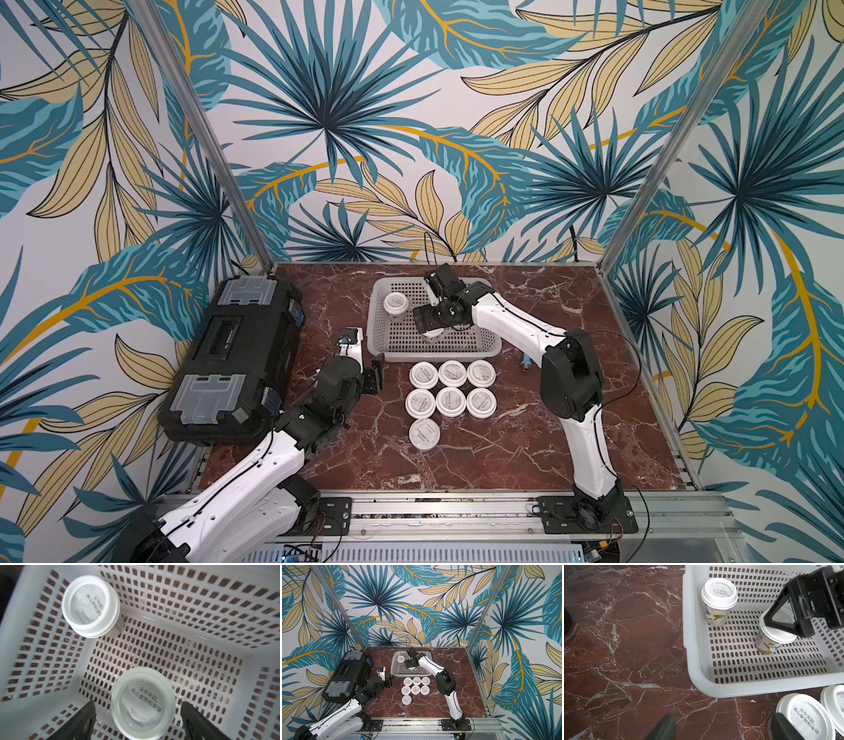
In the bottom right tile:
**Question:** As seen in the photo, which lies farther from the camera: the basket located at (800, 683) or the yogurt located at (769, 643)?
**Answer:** The yogurt.

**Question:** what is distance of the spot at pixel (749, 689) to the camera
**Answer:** Approximately 17.6 cm.

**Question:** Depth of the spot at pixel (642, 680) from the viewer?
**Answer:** Approximately 28.4 cm.

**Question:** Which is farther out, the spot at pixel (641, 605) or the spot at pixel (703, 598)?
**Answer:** The spot at pixel (641, 605).

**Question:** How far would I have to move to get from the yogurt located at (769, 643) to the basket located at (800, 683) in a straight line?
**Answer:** Approximately 10.5 cm.

